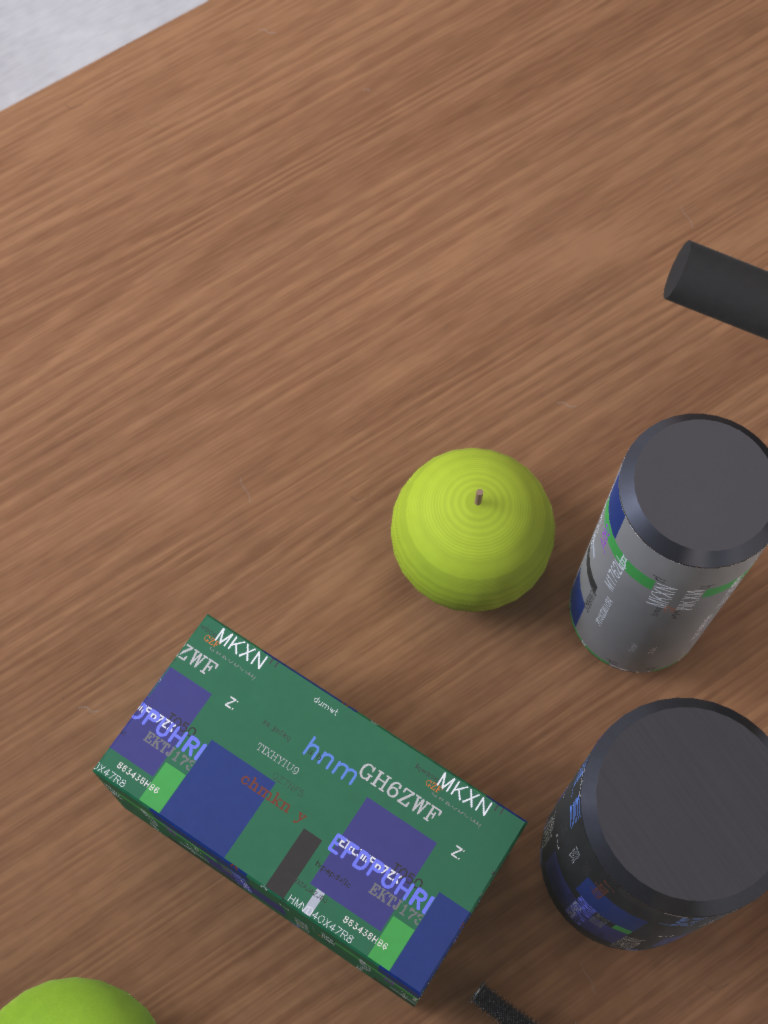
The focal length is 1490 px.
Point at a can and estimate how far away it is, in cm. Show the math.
Location: (671, 541)
Endpoints: (601, 515), (745, 573)
Apparent span = sqrt((745 - 601)^2 + (573 - 515)^2) = 155 px
True span: about 5.1 cm
Distance from the camera = focal length * true span / apparent span = 1490 * 5.1 / 155 = 49.0 cm
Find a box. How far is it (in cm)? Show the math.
Location: (310, 807)
Endpoints: (146, 698), (471, 914)
Apparent span = sqrt((471 - 146)^2 + (914 - 698)^2) = 390 px
True span: about 13.0 cm
Distance from the camera = focal length * true span / apparent span = 1490 * 13.0 / 390 = 49.7 cm
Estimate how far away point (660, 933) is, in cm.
48.7
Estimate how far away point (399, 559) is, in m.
0.57
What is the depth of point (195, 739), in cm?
50.4
